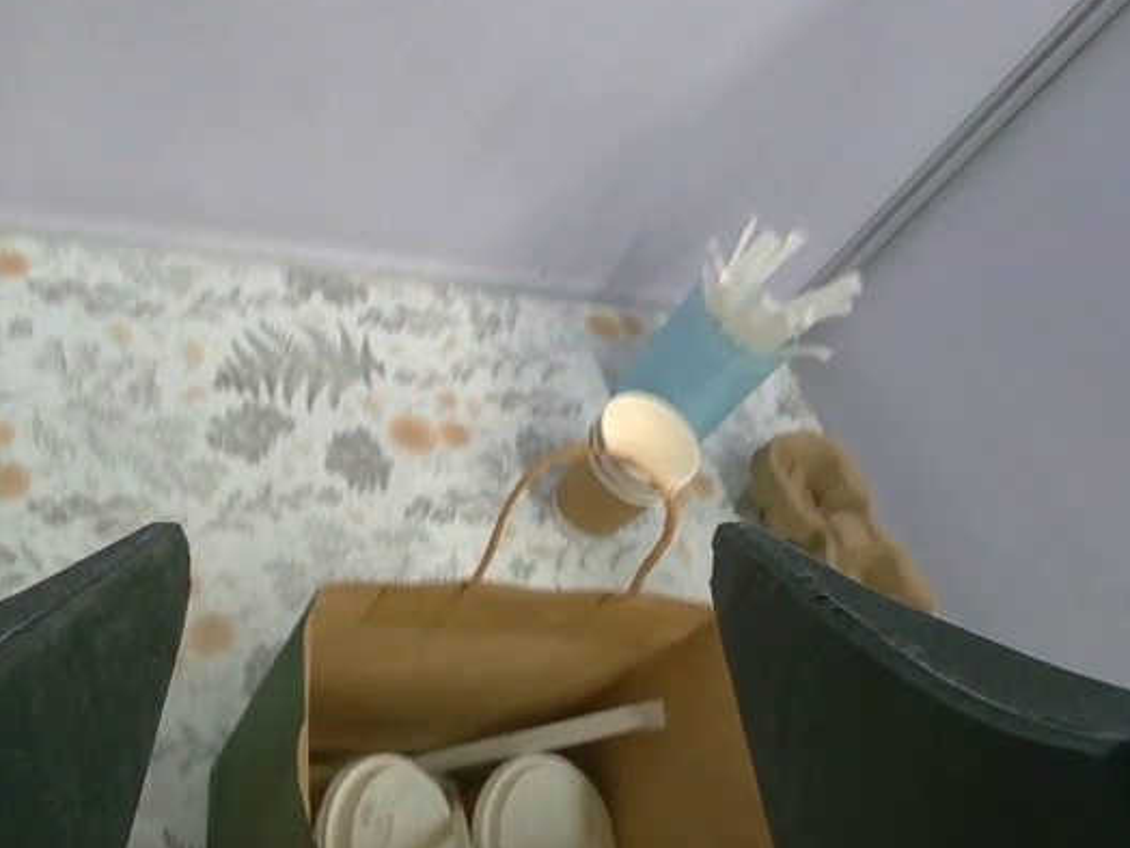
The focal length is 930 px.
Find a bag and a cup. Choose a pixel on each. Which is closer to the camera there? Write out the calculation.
Bag: at (421, 667), depth: about 47.3 cm
Cup: at (637, 467), depth: about 71.5 cm
Comparison: 47.3 < 71.5
Answer: bag
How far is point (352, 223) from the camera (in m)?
0.86
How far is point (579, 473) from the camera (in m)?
0.76
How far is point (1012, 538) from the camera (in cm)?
91.1
